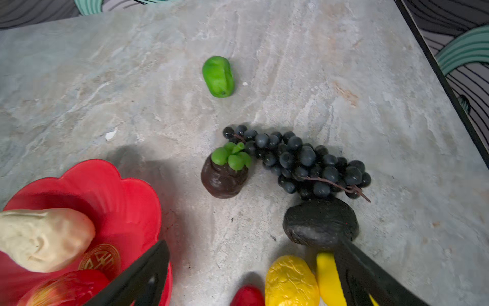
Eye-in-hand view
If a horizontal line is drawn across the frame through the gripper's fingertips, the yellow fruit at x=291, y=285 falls below it.
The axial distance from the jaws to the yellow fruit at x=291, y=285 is 3 cm.
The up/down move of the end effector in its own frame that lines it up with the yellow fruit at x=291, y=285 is 10 cm down.
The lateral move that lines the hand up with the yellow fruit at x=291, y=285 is 4 cm right.
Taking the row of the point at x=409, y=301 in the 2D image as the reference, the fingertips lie above it.
